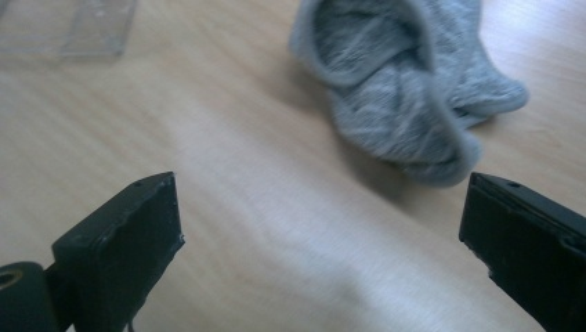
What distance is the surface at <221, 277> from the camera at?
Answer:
155 millimetres
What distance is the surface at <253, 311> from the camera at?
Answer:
148 millimetres
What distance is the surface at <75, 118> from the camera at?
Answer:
193 millimetres
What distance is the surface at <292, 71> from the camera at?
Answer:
220 millimetres
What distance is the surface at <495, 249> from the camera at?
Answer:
78 millimetres
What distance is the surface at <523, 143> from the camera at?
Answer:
202 millimetres
